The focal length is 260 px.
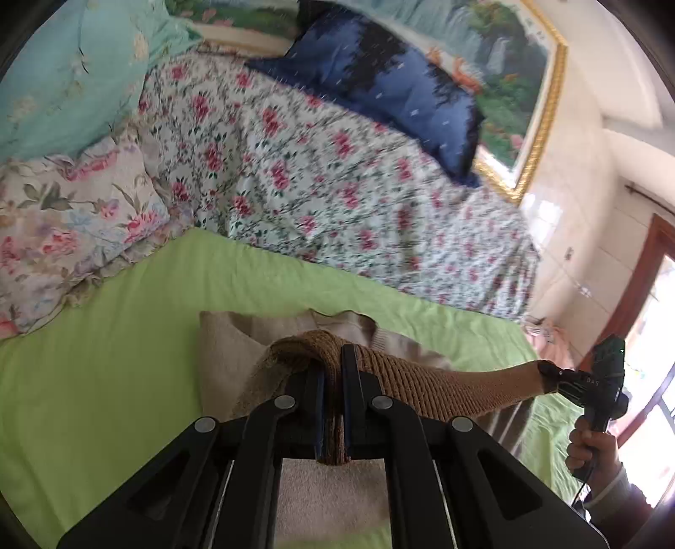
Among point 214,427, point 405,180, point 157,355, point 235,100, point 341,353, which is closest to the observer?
point 214,427

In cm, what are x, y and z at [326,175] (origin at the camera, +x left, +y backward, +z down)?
(1.5, -50.0, -21.9)

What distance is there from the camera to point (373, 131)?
19.39 inches

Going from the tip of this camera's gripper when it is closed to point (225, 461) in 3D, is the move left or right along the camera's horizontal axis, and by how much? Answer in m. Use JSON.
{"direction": "left", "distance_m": 0.033}

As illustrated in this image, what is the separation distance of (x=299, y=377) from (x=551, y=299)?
87.09 inches

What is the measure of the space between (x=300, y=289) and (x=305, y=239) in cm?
12.9

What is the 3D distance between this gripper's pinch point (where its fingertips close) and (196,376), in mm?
239

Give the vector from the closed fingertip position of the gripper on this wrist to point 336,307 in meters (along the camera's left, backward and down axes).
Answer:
(-0.007, -0.392, 0.014)

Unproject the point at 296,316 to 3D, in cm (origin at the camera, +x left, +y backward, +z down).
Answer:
(6.1, -43.2, 5.6)

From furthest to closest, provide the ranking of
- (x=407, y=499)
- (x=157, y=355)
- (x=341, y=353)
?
(x=157, y=355), (x=341, y=353), (x=407, y=499)

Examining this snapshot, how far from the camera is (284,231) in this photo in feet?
1.829

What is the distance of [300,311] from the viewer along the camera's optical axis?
1.539 feet

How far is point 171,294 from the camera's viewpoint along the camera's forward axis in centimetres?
34.7

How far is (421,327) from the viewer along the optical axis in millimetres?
616

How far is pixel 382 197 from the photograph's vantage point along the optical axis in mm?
553

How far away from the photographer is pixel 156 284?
0.344 metres

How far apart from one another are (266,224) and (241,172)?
130 millimetres

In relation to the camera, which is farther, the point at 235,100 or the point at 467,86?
the point at 467,86

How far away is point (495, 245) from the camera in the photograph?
2.572ft

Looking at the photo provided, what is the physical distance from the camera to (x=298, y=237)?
57.4 cm

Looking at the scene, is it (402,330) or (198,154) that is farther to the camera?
(402,330)

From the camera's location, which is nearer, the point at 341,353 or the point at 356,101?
the point at 341,353

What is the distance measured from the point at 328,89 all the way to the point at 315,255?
378 mm

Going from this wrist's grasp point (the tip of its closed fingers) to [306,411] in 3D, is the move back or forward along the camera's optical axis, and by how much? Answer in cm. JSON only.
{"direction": "back", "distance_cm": 5.5}

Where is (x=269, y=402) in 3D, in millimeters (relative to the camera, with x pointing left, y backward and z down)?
(21, -76, 38)

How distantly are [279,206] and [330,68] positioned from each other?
0.326 meters

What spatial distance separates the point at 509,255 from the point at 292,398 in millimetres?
1026
